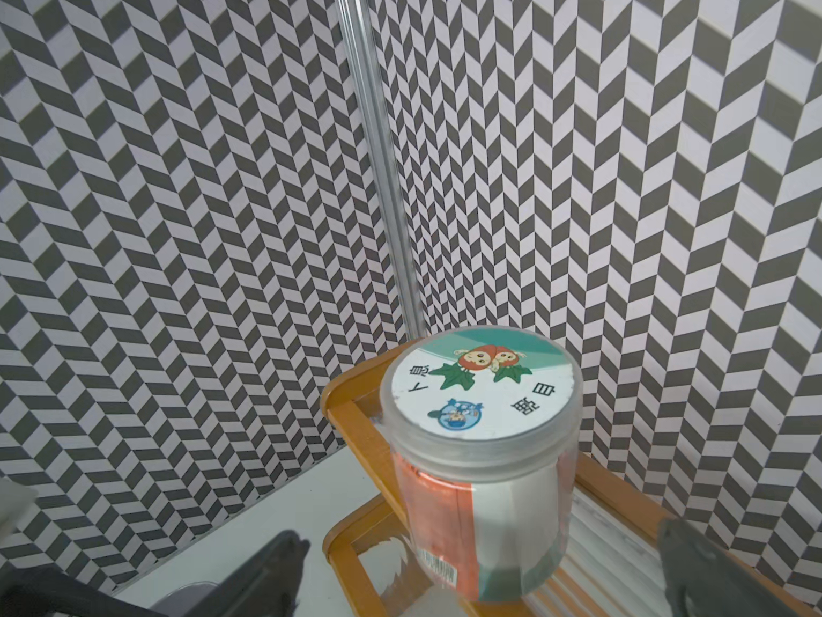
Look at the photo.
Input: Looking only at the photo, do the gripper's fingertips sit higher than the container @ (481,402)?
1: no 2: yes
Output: 1
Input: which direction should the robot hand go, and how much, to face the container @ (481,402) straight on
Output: 0.3 inches to the right, 0.2 inches up.
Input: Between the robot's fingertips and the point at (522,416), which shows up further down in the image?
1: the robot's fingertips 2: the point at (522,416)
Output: 1
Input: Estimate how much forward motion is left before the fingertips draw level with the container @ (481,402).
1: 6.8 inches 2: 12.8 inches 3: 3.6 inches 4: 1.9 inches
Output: 4
